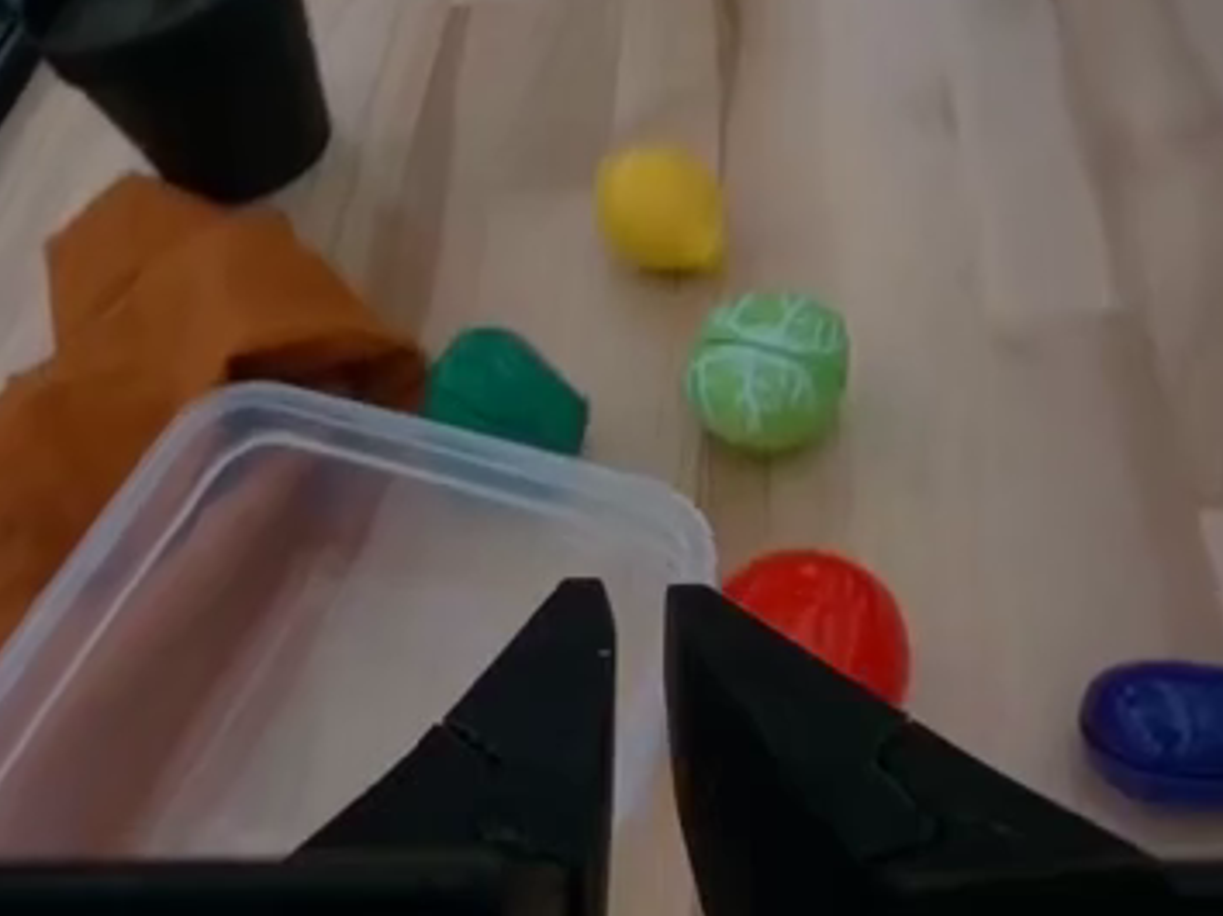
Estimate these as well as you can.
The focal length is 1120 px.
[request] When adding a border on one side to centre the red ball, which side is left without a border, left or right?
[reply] left
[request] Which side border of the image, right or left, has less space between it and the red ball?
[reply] right
